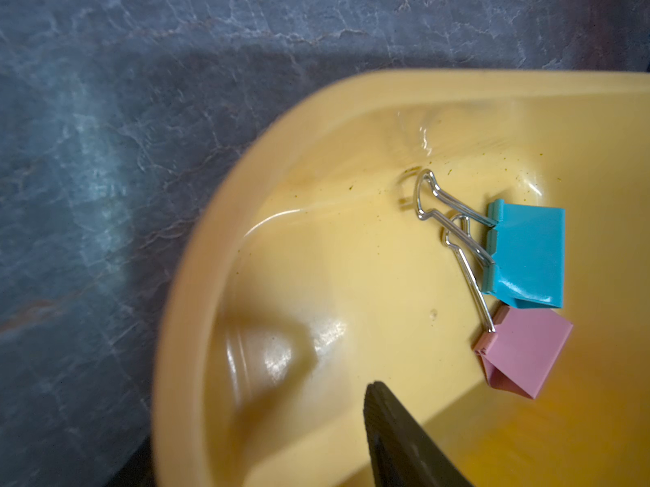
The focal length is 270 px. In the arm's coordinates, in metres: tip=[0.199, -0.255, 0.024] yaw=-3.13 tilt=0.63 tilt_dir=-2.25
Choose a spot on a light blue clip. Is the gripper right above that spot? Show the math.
Light blue clip: pixel (523, 256)
Spot straight below the gripper: (274, 380)
Offset right in the image: about 0.142 m
Offset up in the image: about 0.041 m
Image right, in the arm's axes = (cos(yaw), sin(yaw)) = (cos(-3.13), sin(-3.13)) = (-1.000, -0.012)
Image up, in the arm's axes = (-sin(yaw), cos(yaw)) = (0.012, -1.000)
Move = offset right * image right + offset up * image up = 0.142 * (-1.000, -0.012) + 0.041 * (0.012, -1.000) = (-0.142, -0.043) m
Target = tip + move = (0.199, -0.255) + (-0.142, -0.043) = (0.057, -0.298) m
Distance to move = sqrt((-0.142)^2 + (-0.043)^2) = 0.148 m
Lined up (within 0.02 m)? 0.148 >= 0.02, so no
